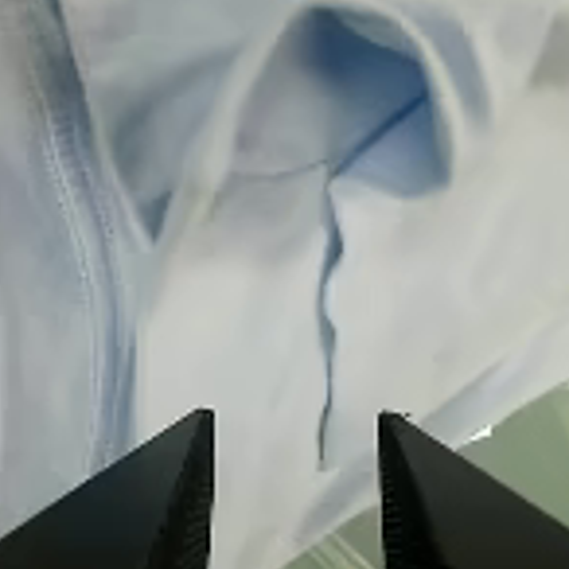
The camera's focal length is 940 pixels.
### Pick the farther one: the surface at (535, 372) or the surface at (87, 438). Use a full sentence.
Comparing the surface at (535, 372) with the surface at (87, 438), the object at greater depth is the surface at (535, 372).

